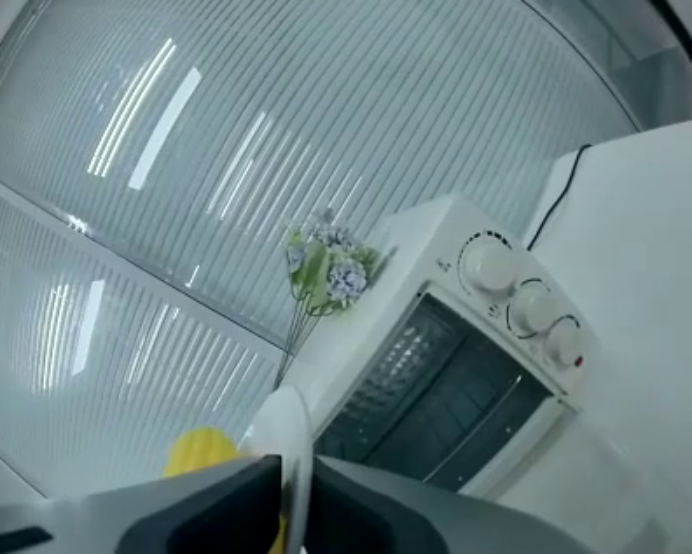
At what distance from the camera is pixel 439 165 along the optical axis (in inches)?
19.23

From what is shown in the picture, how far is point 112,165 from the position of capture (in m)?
0.39

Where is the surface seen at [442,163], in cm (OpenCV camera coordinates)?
(18.3, -21.1, 48.9)

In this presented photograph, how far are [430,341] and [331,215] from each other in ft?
0.93

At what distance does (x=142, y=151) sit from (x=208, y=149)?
13.9 cm

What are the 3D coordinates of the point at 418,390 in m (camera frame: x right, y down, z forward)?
(0.138, 0.200, 0.454)

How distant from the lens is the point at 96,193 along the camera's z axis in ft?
1.27

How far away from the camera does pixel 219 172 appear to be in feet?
1.40

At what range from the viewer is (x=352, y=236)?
0.33 metres

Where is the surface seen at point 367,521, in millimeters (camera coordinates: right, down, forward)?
(9, 64, 54)

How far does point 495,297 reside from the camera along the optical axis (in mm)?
206

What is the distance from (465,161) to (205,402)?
705mm

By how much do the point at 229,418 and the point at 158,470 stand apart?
11.68 inches

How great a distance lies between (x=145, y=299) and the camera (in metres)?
0.42

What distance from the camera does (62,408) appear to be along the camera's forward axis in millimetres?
390

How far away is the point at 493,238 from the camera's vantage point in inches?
7.85

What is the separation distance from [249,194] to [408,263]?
1.128 feet

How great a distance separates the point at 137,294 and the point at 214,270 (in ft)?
0.56
